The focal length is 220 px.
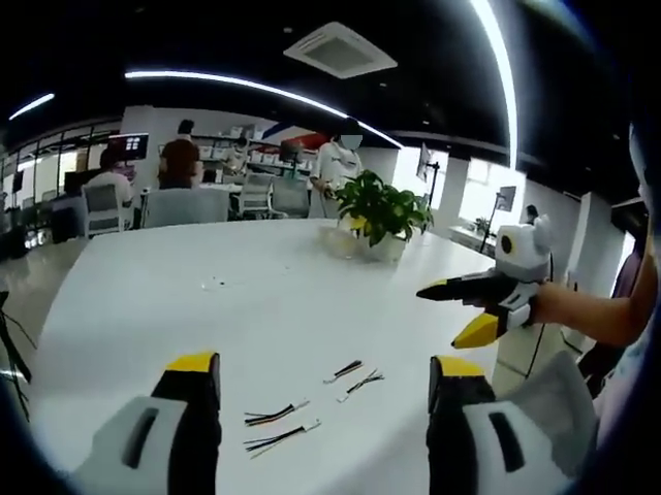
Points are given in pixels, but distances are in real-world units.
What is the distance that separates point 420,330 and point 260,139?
6.085 metres

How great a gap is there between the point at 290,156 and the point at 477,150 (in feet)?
15.805

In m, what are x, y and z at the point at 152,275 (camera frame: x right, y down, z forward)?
(-0.458, 0.052, 0.426)

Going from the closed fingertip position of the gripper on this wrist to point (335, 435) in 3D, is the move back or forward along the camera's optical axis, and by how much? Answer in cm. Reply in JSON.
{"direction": "forward", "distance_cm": 7.6}

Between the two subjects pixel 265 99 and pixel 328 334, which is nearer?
pixel 328 334

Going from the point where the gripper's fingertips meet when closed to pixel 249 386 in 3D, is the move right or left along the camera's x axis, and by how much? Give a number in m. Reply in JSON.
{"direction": "left", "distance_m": 0.108}

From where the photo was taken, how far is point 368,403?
254 millimetres

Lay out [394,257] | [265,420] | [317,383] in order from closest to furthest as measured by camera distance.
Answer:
[265,420] < [317,383] < [394,257]

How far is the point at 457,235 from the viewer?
3306mm

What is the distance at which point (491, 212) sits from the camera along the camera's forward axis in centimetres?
425.1

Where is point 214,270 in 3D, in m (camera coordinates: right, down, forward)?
(-0.309, 0.041, 0.529)

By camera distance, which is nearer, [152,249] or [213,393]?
[213,393]

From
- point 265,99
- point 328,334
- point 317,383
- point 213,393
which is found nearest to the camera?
point 213,393

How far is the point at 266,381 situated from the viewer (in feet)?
0.871

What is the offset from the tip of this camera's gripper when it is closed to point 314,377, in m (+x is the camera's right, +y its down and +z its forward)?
(-0.019, 0.132, 0.165)

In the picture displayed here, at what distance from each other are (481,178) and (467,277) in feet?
19.298

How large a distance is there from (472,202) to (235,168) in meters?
5.891

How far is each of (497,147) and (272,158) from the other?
224.59 inches

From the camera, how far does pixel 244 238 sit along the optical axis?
32.22 inches

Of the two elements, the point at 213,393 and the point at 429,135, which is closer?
the point at 213,393

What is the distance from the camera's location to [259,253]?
70.4cm

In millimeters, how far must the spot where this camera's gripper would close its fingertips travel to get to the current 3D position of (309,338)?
270

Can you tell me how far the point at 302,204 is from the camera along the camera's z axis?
2.894m

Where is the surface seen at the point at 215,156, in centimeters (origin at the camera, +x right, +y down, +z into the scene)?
(-286.0, -250.2, 453.7)

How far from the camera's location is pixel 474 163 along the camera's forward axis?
4.408 m

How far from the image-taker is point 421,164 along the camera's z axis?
1.905 metres

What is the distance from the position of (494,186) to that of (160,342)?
6151 millimetres
